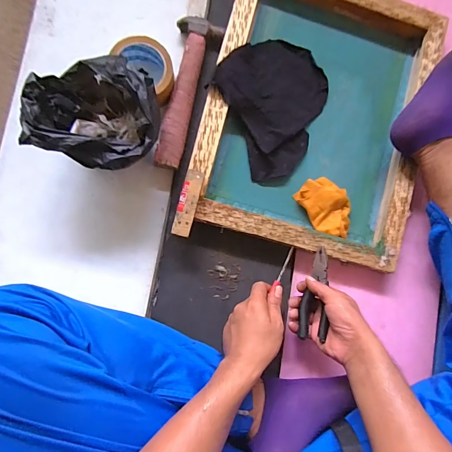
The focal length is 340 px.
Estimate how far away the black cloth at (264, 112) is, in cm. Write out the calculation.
Edges: (269, 39), (269, 185)
Actual size parallel to the image plane ≈ 25.2 cm
Size in the image = 185 - 39 = 146 px
Distance from the camera = focal length × actual size / size in the image = 340 × 25.2 / 146 = 58.7 cm
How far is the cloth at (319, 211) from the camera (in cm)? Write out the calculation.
Edges: (321, 177), (322, 233)
Actual size parallel to the image plane ≈ 9.7 cm
Size in the image = √((322 - 321)² + (233 - 177)²) = 56 px
Distance from the camera = focal length × actual size / size in the image = 340 × 9.7 / 56 = 58.9 cm
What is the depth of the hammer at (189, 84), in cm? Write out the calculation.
Edges: (200, 17), (174, 169)
Actual size parallel to the image plane ≈ 26.0 cm
Size in the image = √((200 - 174)² + (169 - 17)²) = 154 px
Distance from the camera = focal length × actual size / size in the image = 340 × 26.0 / 154 = 57.4 cm
